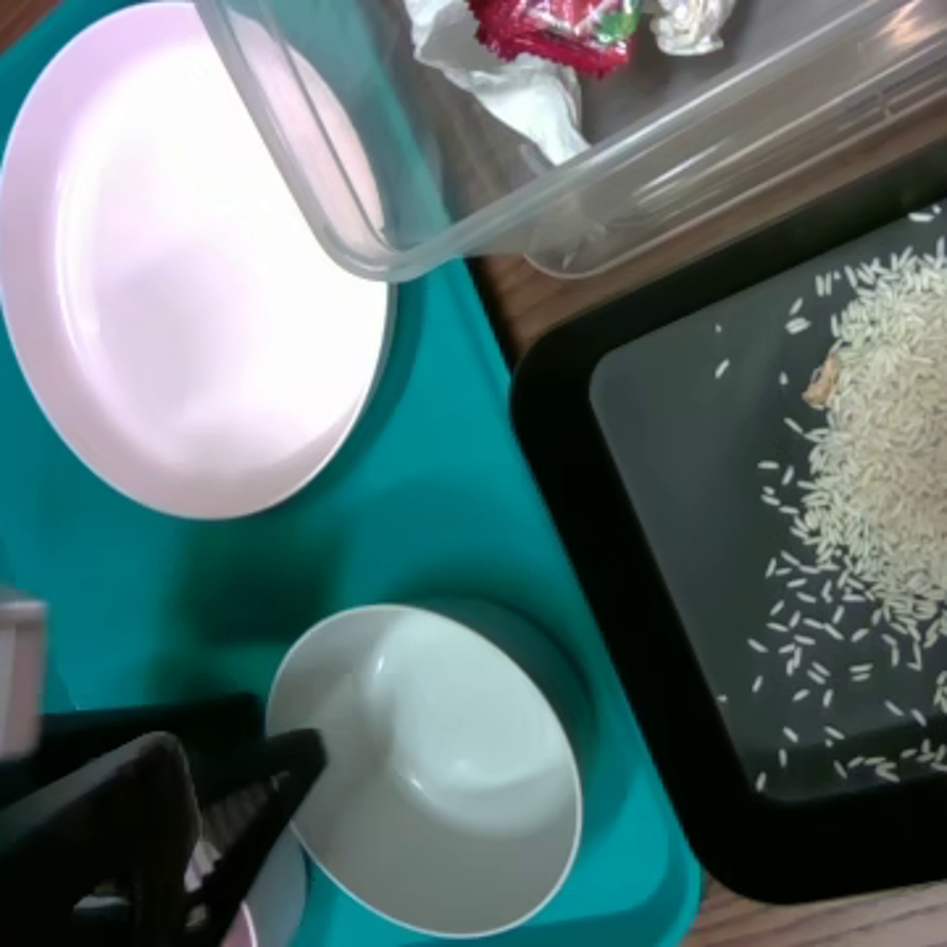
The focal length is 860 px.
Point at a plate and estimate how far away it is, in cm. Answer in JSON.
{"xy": [198, 338], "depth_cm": 33.7}
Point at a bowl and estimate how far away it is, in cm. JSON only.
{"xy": [437, 819], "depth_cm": 33.3}
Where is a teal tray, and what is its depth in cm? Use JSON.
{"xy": [188, 601], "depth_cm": 37.2}
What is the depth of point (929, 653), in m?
0.265
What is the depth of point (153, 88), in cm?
31.7
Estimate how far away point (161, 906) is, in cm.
8.9
